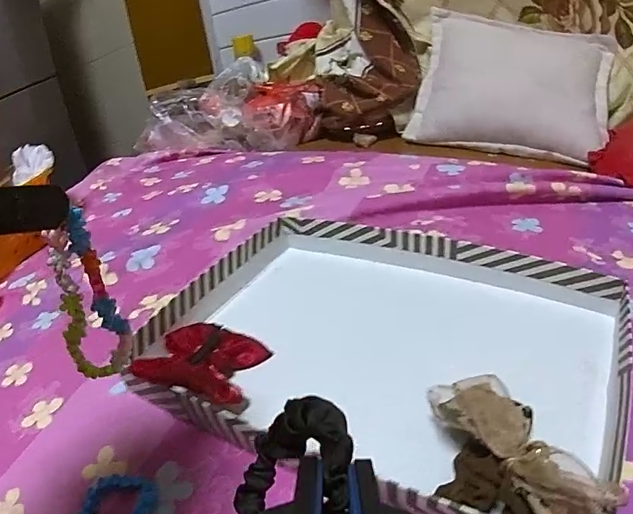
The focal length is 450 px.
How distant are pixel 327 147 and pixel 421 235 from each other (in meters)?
0.609

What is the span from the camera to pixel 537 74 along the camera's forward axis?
0.772 m

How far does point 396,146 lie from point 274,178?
0.343 meters

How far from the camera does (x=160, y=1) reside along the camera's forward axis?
1.255 m

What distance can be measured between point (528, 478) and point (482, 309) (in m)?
0.183

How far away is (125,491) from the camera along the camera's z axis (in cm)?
22.9

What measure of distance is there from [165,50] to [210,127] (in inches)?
23.68

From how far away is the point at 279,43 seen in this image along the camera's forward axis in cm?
118.7

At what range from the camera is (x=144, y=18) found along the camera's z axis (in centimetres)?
131.9

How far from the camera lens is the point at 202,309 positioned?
1.207 feet

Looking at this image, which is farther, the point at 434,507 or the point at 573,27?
the point at 573,27

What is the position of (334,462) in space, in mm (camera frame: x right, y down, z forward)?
(5, 57, 114)

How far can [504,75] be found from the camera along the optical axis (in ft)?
2.614

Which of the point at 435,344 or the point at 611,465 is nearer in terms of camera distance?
the point at 611,465

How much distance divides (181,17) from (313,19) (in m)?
0.471

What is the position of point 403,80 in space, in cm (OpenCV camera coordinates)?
(18.1, -39.1, 90.4)

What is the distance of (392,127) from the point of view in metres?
0.918

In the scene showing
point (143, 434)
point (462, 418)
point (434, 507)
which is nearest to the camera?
point (434, 507)

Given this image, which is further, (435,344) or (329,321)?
(329,321)

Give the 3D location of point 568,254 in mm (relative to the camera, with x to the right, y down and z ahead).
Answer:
(248, -14, 392)

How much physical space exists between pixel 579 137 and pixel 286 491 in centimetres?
79.3

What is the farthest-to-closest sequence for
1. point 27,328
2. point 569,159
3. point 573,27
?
point 573,27, point 569,159, point 27,328

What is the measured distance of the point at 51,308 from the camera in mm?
455
